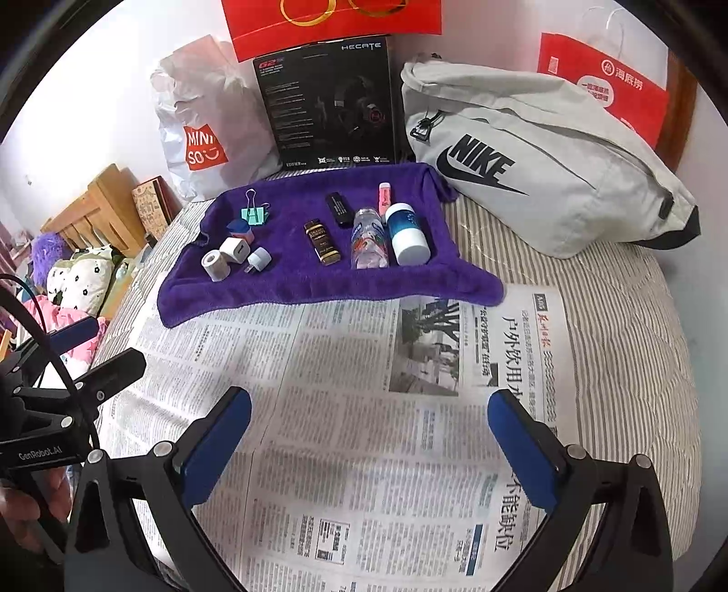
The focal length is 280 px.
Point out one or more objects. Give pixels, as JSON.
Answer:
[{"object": "striped bed", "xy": [637, 318]}]

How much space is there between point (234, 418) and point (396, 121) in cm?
44.9

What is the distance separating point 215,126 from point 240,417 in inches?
16.84

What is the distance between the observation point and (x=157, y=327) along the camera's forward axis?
299 mm

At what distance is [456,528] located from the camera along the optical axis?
15.9 centimetres

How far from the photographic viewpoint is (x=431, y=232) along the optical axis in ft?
1.022

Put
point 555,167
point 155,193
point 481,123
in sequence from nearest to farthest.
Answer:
point 555,167 → point 481,123 → point 155,193

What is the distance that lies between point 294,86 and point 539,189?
1.245ft

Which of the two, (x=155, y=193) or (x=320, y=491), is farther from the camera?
(x=155, y=193)

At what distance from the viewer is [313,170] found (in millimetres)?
460

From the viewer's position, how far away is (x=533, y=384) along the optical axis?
0.706ft

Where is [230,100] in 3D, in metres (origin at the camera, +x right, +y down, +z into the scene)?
(-0.219, -0.329, 0.305)

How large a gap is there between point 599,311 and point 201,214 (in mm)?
639

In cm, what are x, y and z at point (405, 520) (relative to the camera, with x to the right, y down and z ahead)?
(2.6, 15.8, 16.7)

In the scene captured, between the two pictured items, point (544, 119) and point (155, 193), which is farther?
point (155, 193)

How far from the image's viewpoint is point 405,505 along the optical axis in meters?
0.173

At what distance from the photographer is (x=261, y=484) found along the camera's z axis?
0.187 m

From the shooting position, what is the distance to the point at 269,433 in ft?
0.706
